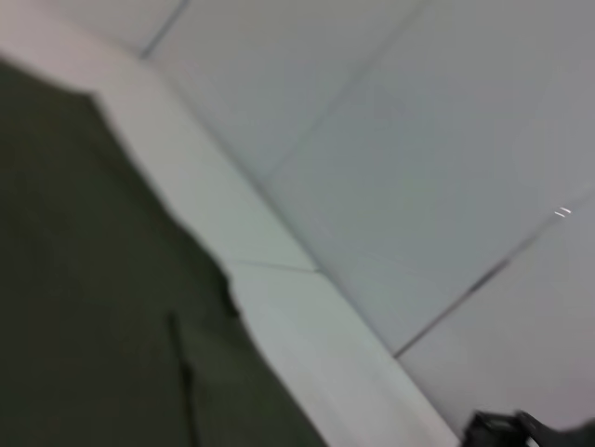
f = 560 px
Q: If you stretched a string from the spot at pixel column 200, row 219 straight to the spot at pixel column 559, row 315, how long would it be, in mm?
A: 489
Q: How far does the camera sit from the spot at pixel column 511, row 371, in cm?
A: 77.7
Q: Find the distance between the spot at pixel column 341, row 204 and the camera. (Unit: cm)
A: 90.6
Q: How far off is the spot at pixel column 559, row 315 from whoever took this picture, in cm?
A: 75.7
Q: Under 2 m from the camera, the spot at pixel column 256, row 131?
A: Yes.
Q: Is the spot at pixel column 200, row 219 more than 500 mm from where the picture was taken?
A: Yes.
